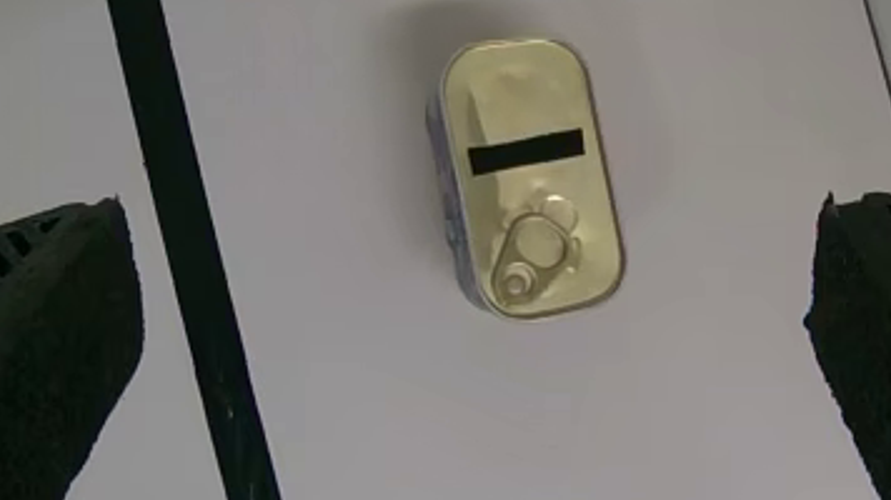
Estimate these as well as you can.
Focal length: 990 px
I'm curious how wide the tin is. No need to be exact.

6 cm.

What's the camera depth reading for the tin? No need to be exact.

35 cm.

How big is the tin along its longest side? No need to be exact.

10 cm.

